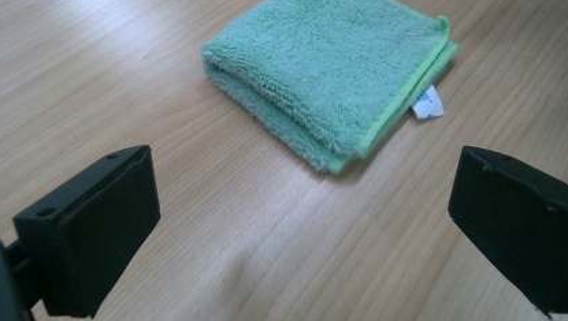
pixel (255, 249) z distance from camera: 15.0 cm
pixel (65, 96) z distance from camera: 20.5 cm
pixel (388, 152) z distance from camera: 17.2 cm
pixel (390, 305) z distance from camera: 13.6 cm
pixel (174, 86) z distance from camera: 20.5 cm
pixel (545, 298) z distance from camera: 5.7 cm
